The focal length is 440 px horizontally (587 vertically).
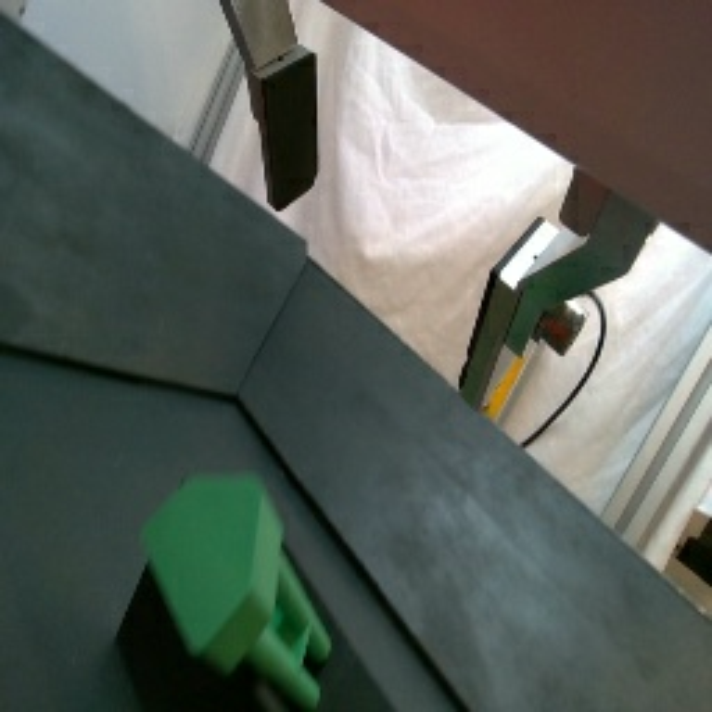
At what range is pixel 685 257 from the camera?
1.629 feet

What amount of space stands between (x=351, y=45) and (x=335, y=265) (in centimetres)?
31.4

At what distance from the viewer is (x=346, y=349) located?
0.55m

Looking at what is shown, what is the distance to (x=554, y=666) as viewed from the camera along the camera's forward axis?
1.153 feet

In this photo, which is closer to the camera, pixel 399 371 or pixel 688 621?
pixel 688 621

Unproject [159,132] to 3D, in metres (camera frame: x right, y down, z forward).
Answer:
(-0.201, -0.182, 0.464)

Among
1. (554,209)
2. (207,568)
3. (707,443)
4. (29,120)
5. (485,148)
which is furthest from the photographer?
(485,148)

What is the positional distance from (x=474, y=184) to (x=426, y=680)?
19.77 inches

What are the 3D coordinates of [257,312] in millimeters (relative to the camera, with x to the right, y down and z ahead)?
(-115, -44, 557)

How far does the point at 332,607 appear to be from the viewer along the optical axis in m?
0.34

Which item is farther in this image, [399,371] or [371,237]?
[371,237]

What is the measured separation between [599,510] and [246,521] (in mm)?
498

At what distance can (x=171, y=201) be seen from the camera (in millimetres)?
464

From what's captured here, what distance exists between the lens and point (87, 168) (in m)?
0.39

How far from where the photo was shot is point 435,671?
35.4cm

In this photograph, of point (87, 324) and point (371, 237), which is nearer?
point (87, 324)

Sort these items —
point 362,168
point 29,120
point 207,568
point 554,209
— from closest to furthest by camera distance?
point 207,568 < point 29,120 < point 554,209 < point 362,168

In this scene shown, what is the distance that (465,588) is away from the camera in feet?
1.27

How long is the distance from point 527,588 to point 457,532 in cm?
6.9

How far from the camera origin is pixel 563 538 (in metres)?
0.41

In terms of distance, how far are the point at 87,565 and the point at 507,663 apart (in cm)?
31.4

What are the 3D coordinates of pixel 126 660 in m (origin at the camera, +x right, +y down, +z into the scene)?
(-0.109, 0.112, 0.212)

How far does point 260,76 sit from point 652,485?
50.8cm
